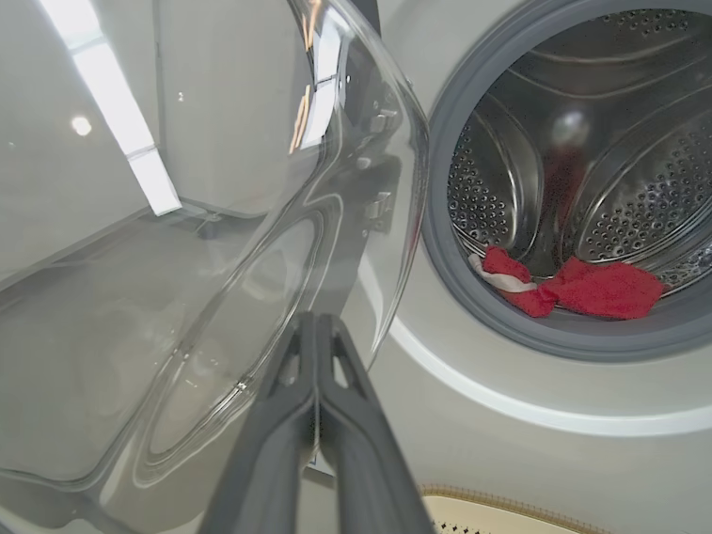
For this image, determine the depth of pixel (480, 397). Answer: 47.5 centimeters
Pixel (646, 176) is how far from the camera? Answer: 60.8 centimeters
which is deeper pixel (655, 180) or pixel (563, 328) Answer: Pixel (655, 180)
